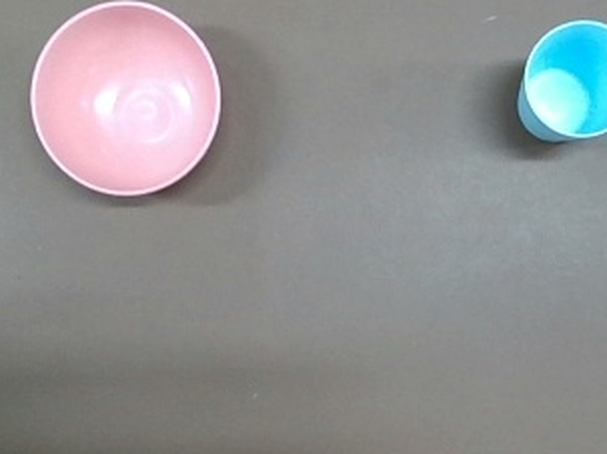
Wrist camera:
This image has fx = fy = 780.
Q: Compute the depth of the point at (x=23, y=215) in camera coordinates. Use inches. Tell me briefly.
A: Looking through the camera, the point at (x=23, y=215) is about 24.5 inches away.
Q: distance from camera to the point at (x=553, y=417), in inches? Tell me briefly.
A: Seen from the camera, the point at (x=553, y=417) lies at a depth of 22.7 inches.
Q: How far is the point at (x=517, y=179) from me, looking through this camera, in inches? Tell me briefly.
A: The range from the camera to the point at (x=517, y=179) is 23.1 inches.
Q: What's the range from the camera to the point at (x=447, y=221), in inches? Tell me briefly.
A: The point at (x=447, y=221) lies at roughly 23.3 inches from the camera.
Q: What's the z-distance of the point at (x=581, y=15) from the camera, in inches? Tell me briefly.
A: The distance from the camera to the point at (x=581, y=15) is 23.2 inches.
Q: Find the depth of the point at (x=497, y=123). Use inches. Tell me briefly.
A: The depth of the point at (x=497, y=123) is 23.3 inches.
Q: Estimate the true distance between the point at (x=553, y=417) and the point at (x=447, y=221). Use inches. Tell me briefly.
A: distance from the point at (x=553, y=417) to the point at (x=447, y=221) is roughly 6.8 inches
